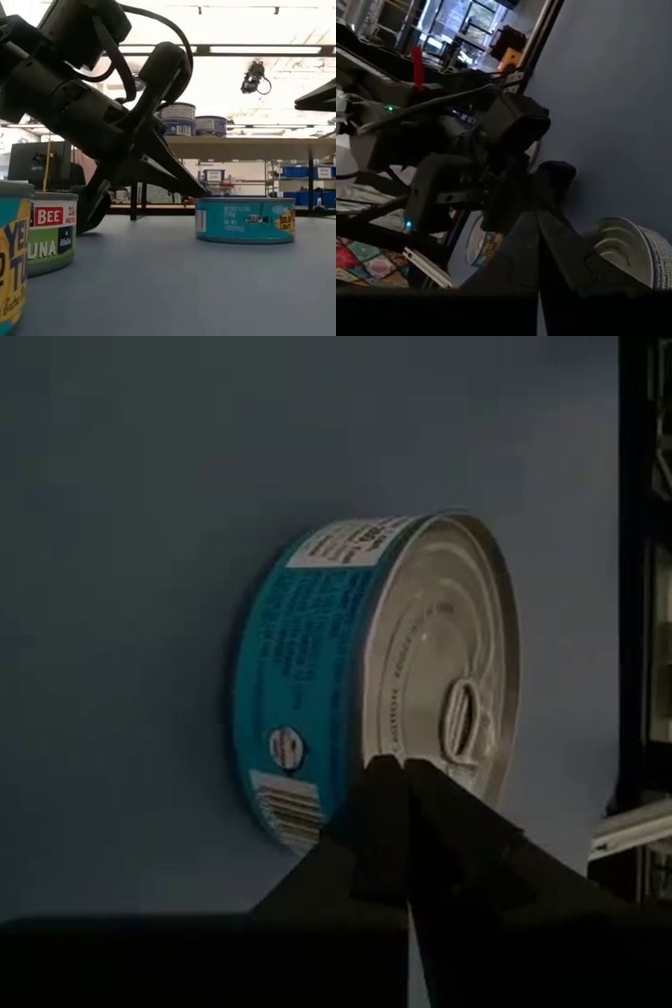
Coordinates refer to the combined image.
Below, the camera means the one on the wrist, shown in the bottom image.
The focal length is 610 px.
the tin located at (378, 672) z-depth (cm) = 11.7
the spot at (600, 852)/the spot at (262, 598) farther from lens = spot at (600, 852)
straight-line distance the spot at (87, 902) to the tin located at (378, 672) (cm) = 6.7
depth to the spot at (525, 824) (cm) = 31.9
